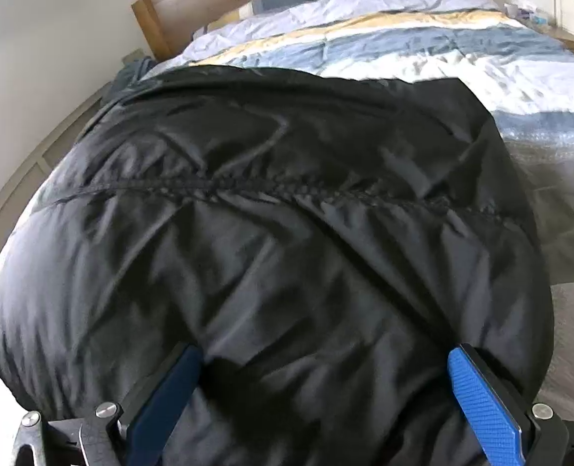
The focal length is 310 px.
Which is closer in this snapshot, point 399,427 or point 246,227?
point 399,427

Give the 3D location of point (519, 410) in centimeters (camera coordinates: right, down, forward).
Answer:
(6.2, 4.7, 5.4)

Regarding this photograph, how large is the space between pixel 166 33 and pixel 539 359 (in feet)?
6.265

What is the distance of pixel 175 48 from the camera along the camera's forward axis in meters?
1.425

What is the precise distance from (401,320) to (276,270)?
2.09 inches

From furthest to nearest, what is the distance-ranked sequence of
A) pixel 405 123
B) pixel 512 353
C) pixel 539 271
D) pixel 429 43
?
1. pixel 429 43
2. pixel 405 123
3. pixel 539 271
4. pixel 512 353

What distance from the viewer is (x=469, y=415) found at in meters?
0.076

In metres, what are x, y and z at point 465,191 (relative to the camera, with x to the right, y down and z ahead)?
(0.096, -0.024, 0.145)

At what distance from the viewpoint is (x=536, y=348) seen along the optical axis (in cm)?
8.7

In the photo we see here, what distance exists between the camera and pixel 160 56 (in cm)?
145.7

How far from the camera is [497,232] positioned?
12.4 centimetres

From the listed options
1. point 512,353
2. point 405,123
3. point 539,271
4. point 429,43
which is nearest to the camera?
point 512,353

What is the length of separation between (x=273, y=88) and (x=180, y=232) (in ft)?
0.453

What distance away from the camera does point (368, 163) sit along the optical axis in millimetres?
162

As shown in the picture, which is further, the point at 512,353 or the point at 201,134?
the point at 201,134

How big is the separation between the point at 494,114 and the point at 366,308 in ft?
1.196

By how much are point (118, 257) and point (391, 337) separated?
128 mm

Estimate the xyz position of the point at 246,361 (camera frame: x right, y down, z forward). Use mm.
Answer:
(-16, 47, 106)

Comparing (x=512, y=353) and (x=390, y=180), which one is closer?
(x=512, y=353)

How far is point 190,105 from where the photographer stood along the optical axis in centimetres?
20.3

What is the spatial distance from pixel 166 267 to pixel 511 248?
0.525 feet

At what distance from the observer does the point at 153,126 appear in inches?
7.46

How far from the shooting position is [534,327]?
0.091 metres
